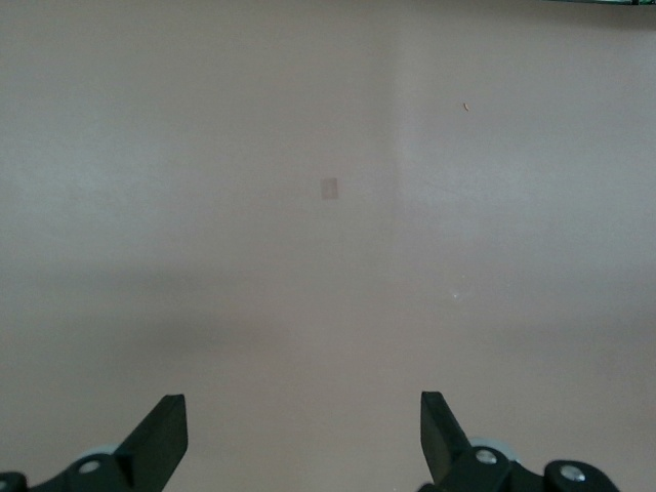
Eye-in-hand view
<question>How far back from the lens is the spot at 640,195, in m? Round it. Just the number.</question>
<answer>0.59</answer>
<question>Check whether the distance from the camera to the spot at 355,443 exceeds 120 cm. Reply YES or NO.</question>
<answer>NO</answer>
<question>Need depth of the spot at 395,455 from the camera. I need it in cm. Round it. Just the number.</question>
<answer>61</answer>
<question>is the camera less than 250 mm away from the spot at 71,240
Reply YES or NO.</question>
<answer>NO</answer>
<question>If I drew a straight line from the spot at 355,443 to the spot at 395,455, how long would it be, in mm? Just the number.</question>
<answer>66</answer>
